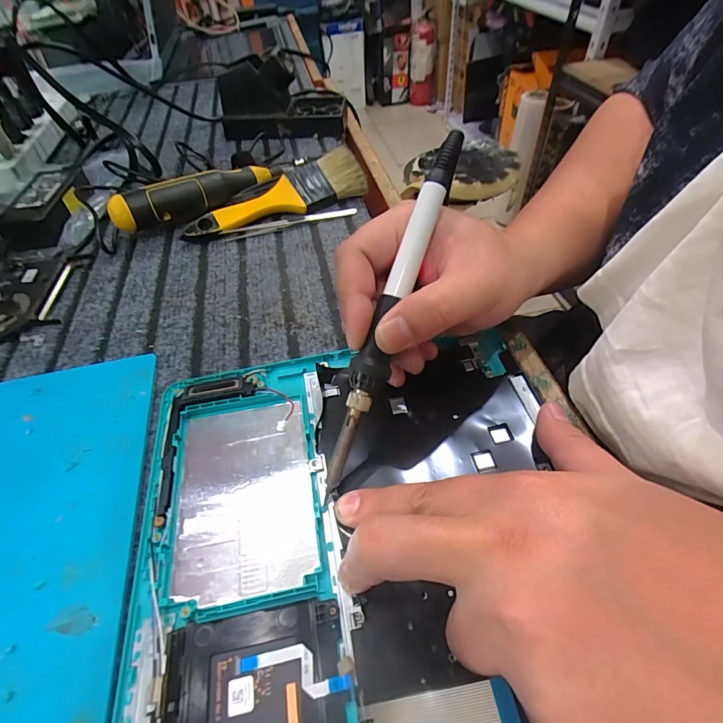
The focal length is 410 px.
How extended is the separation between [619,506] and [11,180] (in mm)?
647

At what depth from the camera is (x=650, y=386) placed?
0.201 metres

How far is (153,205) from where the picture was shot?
38.5 centimetres

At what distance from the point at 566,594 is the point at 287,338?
230mm

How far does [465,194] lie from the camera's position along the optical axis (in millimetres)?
1067

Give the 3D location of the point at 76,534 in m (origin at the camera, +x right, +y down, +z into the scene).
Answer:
(-0.149, 0.091, 0.212)

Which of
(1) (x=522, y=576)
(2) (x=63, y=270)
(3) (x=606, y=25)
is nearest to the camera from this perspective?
(1) (x=522, y=576)

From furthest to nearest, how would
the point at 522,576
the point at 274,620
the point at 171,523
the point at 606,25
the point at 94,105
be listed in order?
the point at 606,25, the point at 94,105, the point at 171,523, the point at 274,620, the point at 522,576

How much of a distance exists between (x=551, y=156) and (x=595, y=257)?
1.368m

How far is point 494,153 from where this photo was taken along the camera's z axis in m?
1.181

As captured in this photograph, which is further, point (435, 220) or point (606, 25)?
point (606, 25)

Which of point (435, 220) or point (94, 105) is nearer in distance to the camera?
point (435, 220)

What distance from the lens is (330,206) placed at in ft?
1.351

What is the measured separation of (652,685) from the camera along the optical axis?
0.105 m

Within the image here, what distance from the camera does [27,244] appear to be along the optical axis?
0.390m

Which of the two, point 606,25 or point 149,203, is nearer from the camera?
point 149,203

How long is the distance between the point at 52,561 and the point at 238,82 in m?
0.553

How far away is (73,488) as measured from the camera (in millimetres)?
229

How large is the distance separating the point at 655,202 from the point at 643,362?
11.1 centimetres

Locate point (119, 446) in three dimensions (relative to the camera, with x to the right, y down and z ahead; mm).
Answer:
(-147, 52, 247)

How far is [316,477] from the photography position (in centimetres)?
22.7

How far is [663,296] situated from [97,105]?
88.9 centimetres

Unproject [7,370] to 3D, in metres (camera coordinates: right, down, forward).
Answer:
(-0.258, 0.007, 0.296)
